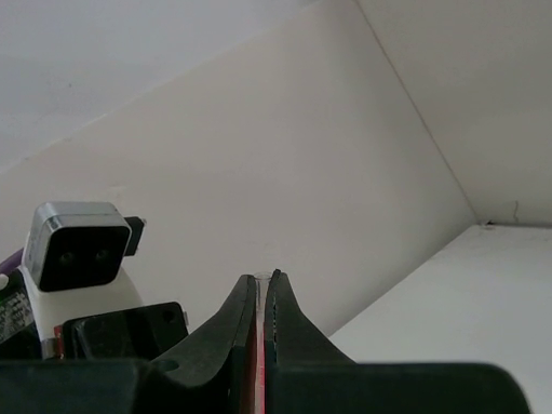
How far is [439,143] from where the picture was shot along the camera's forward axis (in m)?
0.900

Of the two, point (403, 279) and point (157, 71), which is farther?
point (403, 279)

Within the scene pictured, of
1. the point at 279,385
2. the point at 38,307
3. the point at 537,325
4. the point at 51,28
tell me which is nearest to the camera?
the point at 279,385

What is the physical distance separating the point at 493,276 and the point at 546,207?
17.8 cm

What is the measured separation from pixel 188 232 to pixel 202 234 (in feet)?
0.082

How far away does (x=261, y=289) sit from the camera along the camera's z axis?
12.5 centimetres

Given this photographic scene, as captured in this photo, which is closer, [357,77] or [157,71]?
[157,71]

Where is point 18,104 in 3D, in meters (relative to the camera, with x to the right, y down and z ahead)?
(-0.422, -0.168, 0.708)

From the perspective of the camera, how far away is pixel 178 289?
0.755 meters

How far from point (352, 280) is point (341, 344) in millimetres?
140

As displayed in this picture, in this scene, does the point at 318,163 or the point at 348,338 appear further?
the point at 318,163

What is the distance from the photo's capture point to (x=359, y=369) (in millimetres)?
33

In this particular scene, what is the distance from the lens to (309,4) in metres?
0.841

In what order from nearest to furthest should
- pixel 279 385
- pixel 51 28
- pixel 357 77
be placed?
pixel 279 385 < pixel 51 28 < pixel 357 77

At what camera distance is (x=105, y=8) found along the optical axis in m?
0.750

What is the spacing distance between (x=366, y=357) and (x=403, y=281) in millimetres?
220

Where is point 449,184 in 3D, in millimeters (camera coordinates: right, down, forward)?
(373, -48, 911)

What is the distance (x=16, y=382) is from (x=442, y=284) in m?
0.789

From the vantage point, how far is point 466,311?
0.636 meters

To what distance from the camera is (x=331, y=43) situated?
2.787 ft

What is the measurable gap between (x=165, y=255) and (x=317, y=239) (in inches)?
11.21

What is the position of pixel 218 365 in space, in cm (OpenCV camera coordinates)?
(-1.0, 2.7, 7.0)

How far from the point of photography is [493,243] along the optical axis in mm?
779
